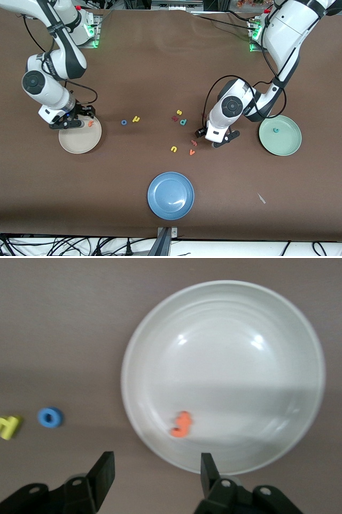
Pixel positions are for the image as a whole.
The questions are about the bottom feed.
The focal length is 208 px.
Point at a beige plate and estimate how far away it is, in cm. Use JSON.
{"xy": [241, 364], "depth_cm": 21.9}
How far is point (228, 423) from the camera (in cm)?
23.3
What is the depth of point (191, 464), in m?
0.23
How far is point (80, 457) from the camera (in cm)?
26.0
